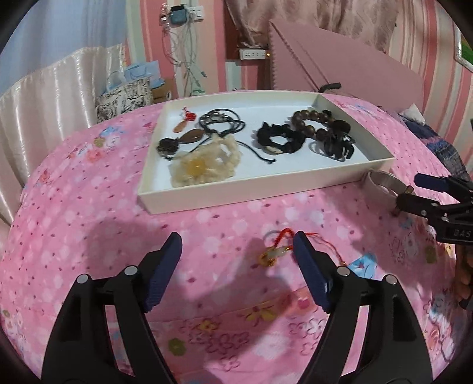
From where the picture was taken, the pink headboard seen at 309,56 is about 0.783 metres away.
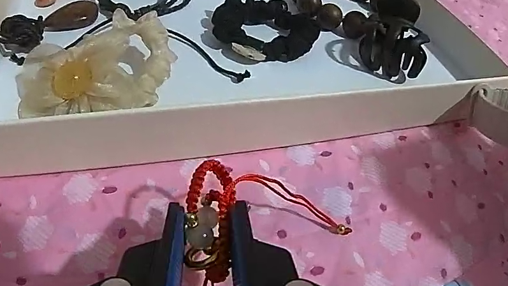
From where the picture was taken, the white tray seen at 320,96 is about 0.170 metres away.
